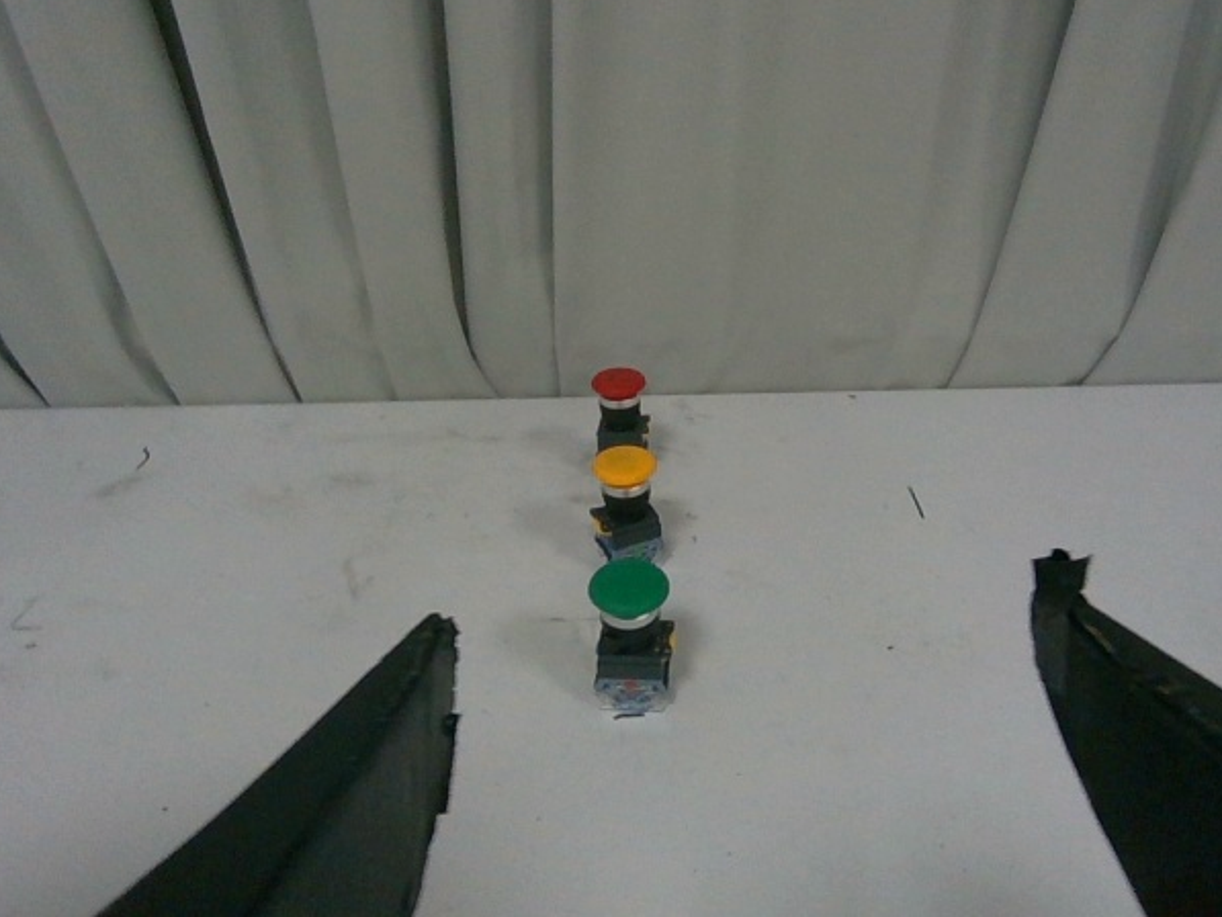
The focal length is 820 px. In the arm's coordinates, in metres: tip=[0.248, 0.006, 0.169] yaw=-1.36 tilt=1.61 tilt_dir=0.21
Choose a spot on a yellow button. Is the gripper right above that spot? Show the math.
Yellow button: at (625, 465)
Going straight down, the gripper lands: below the image
Error right in the image ≈ -0.027 m
Error up in the image ≈ 0.332 m
Image right, in the arm's axes = (cos(yaw), sin(yaw)) = (cos(-1.36), sin(-1.36)) = (0.209, -0.978)
Image up, in the arm's axes = (-sin(yaw), cos(yaw)) = (0.978, 0.209)
Move = error right × image right + error up × image up = -0.027 × (0.209, -0.978) + 0.332 × (0.978, 0.209) = (0.319, 0.096) m
Target = tip + move = (0.248, 0.006) + (0.319, 0.096) = (0.567, 0.102) m
Distance to move = √(0.319² + 0.096²) = 0.333 m
Lined up (within 0.02 m)? 0.333 ≥ 0.02, so no
